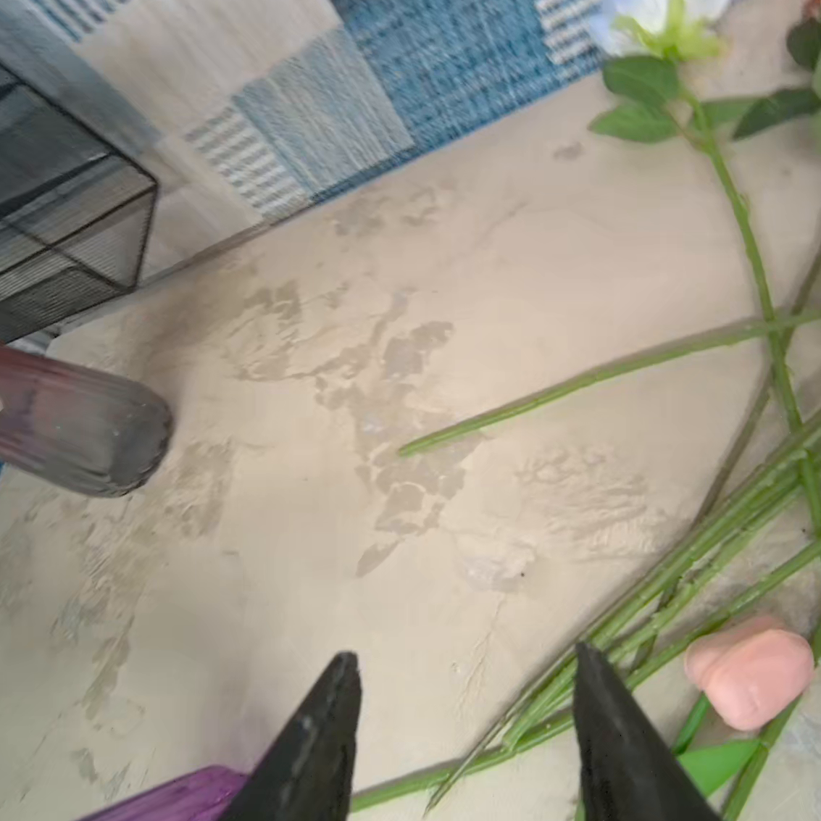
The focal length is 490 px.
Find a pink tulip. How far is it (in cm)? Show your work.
Position in the image: (752, 663)
Opposite edges: (709, 700), (792, 632)
Size in pixels = √((792 - 709)² + (700 - 632)²) = 107 px
True size ≈ 4.1 cm
Distance = focal length · true size / size in pixels = 490 · 4.1 / 107 = 18.8 cm
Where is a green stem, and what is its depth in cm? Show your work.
Position in the image: (718, 337)
Opposite edges: (416, 439), (781, 319)
Size in pixels = √((781 - 416)² + (439 - 319)²) = 384 px
True size ≈ 21.9 cm
Distance = focal length · true size / size in pixels = 490 · 21.9 / 384 = 27.9 cm
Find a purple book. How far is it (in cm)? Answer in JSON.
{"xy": [163, 817], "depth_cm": 23.3}
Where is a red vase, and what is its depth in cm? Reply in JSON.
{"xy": [80, 427], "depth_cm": 39.7}
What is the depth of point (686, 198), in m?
0.306
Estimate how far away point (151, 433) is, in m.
0.441
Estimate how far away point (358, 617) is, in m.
0.302
